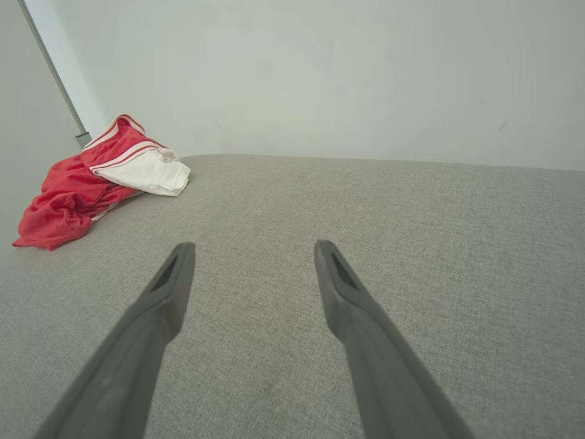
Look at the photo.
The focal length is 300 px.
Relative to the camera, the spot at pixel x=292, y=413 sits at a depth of 15.3 cm.
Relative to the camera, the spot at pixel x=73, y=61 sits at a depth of 93.2 cm.
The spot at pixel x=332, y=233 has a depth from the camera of 26.8 cm.
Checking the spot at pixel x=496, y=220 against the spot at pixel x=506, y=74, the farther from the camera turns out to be the spot at pixel x=506, y=74.
